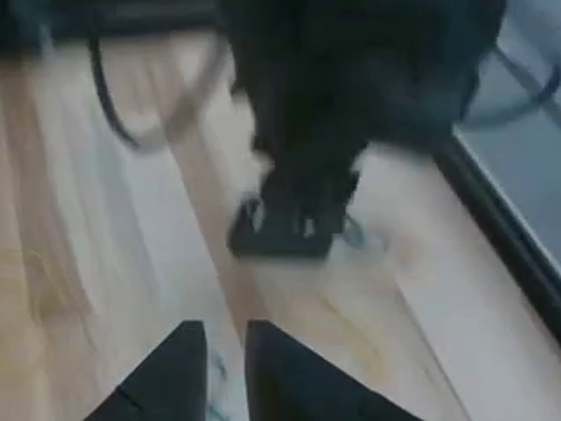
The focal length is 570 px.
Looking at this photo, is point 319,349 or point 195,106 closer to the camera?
point 319,349

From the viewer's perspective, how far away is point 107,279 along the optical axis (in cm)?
38.4

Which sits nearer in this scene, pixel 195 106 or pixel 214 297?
pixel 214 297

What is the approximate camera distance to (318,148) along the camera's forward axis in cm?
31.5

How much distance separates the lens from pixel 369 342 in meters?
0.408

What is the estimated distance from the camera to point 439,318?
436 mm

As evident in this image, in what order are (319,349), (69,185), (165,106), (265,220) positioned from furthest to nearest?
(165,106)
(69,185)
(319,349)
(265,220)

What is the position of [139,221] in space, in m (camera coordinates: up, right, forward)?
(-0.008, -0.107, 0.421)

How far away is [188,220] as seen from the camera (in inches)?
17.08

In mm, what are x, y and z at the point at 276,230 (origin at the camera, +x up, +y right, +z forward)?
(-11, -3, 303)

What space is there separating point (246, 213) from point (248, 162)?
18.0 centimetres

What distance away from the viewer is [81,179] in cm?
43.2

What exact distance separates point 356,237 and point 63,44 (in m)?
0.327

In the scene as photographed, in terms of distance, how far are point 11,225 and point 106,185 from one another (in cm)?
8.0

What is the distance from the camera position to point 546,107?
2280 millimetres

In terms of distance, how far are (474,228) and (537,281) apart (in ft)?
0.207

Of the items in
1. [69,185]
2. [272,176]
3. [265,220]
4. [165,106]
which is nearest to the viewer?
[265,220]

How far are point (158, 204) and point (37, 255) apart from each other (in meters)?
0.101

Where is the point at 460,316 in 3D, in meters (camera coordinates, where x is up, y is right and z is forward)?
(-0.078, 0.128, 0.441)

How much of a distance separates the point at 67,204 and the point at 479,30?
30.0 cm

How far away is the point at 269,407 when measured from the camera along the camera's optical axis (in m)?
0.088

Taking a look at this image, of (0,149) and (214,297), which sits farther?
(0,149)

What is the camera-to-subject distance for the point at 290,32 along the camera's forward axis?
0.873 ft
